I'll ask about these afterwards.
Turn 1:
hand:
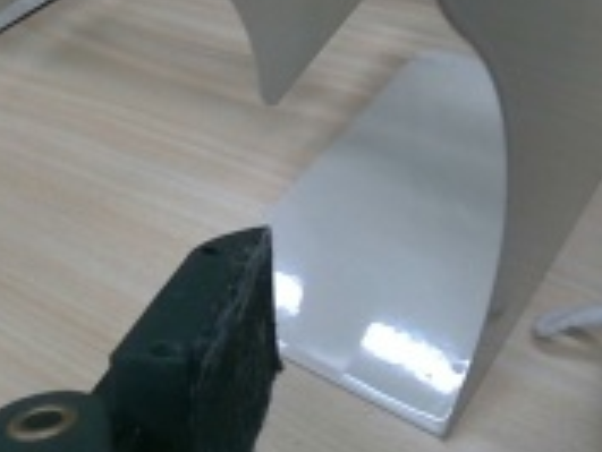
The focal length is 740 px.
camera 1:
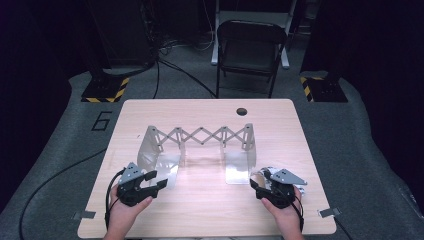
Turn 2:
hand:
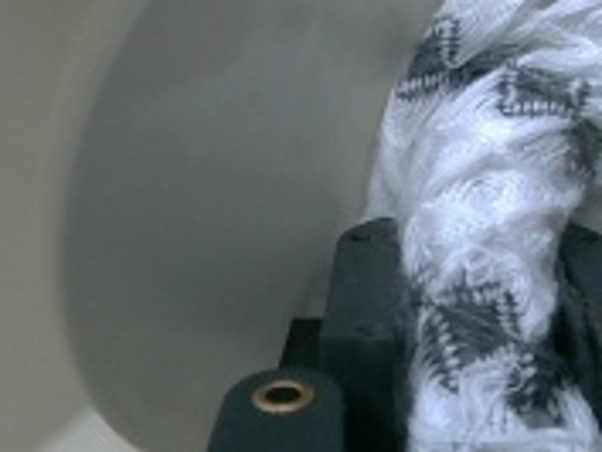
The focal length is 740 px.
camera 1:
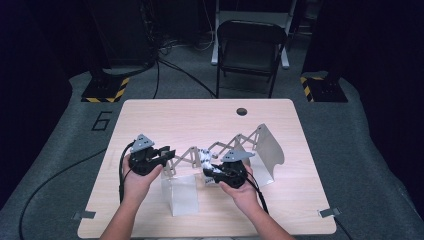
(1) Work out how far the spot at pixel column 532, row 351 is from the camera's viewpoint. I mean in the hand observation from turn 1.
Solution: about 0.183m
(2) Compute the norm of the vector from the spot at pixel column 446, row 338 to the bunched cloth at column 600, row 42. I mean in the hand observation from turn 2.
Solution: about 0.042m
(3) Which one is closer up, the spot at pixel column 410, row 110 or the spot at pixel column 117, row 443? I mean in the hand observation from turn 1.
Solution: the spot at pixel column 117, row 443
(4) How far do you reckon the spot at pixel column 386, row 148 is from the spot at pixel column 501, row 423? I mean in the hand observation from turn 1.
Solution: about 0.105m
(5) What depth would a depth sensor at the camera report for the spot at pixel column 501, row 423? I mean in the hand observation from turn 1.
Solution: about 0.171m
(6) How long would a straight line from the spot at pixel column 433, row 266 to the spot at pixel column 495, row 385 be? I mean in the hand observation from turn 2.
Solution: about 0.016m
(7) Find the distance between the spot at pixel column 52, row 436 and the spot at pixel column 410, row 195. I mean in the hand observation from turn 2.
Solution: about 0.188m
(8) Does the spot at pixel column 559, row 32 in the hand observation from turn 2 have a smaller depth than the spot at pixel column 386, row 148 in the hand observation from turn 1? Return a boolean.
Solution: true
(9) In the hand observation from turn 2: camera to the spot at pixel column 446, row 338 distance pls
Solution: about 0.078m
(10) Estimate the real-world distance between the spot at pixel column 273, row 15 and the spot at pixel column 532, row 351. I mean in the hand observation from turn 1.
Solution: about 0.128m
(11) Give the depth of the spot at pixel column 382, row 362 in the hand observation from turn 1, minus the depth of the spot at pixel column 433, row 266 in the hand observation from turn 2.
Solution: 0.106m
